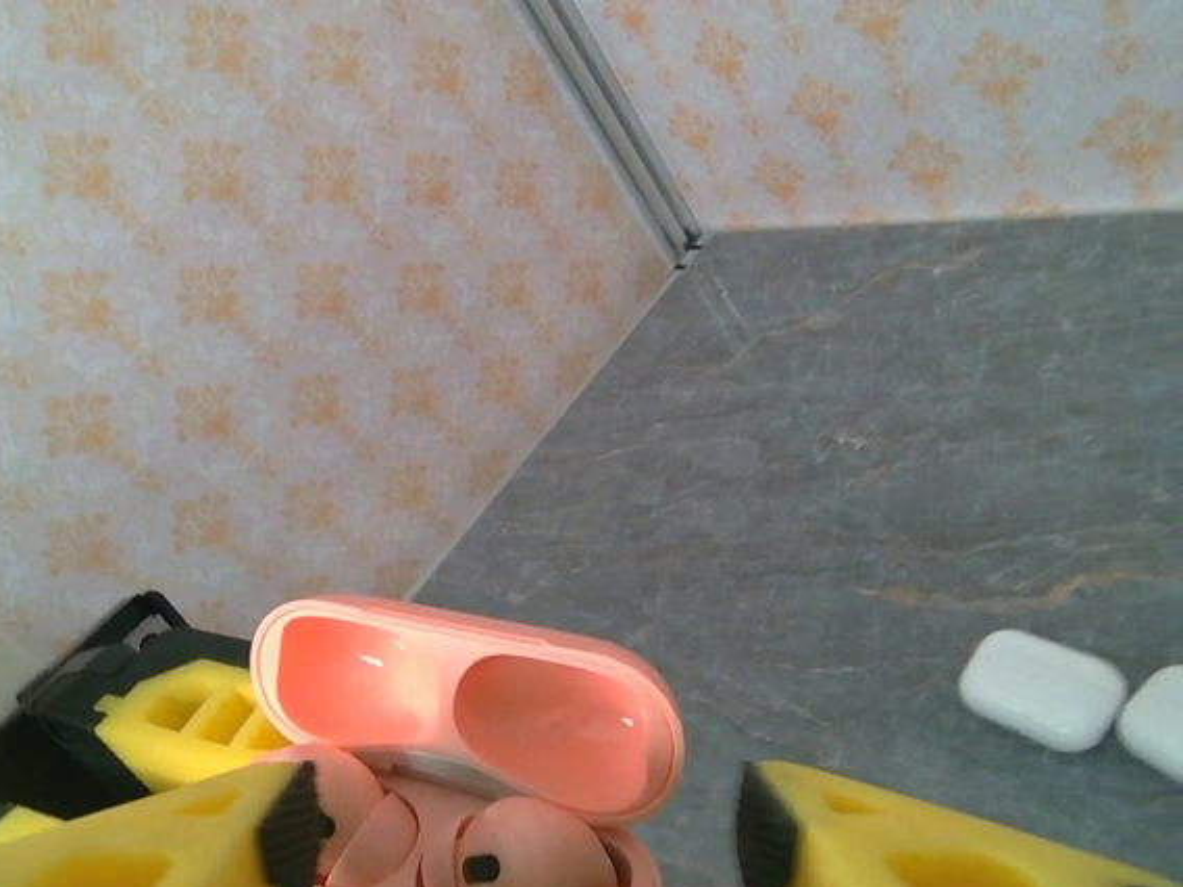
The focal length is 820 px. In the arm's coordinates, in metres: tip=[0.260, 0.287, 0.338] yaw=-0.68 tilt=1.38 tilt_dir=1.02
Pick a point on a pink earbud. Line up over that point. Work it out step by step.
Pink earbud: pixel (538, 873)
Going straight down, the gripper lands at: (535, 804)
Gap right in the picture ≈ -0.001 m
Gap up in the picture ≈ -0.007 m
Picture right, in the arm's axes = (cos(yaw), sin(yaw)) = (cos(-0.68), sin(-0.68)) = (0.778, -0.629)
Picture up, in the arm's axes = (-sin(yaw), cos(yaw)) = (0.629, 0.778)
Move = gap right * picture right + gap up * picture up = -0.001 * (0.778, -0.629) + (-0.007) * (0.629, 0.778) = (-0.005, -0.005) m
Target = tip + move = (0.260, 0.287) + (-0.005, -0.005) = (0.255, 0.282) m
Length of the move = sqrt((-0.005)^2 + (-0.005)^2) = 0.007 m
Lined up before moving (within 0.02 m)? 0.007 < 0.02, so yes
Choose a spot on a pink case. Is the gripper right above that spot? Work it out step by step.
Pink case: pixel (471, 708)
Going straight down, the gripper lands at: (535, 804)
Gap right in the picture ≈ -0.005 m
Gap up in the picture ≈ 0.011 m
Picture right, in the arm's axes = (cos(yaw), sin(yaw)) = (cos(-0.68), sin(-0.68)) = (0.778, -0.629)
Picture up, in the arm's axes = (-sin(yaw), cos(yaw)) = (0.629, 0.778)
Move = gap right * picture right + gap up * picture up = -0.005 * (0.778, -0.629) + 0.011 * (0.629, 0.778) = (0.003, 0.012) m
Target = tip + move = (0.260, 0.287) + (0.003, 0.012) = (0.263, 0.299) m
Length of the move = sqrt(0.003^2 + 0.012^2) = 0.012 m
Lined up (within 0.02 m)? 0.012 < 0.02, so yes
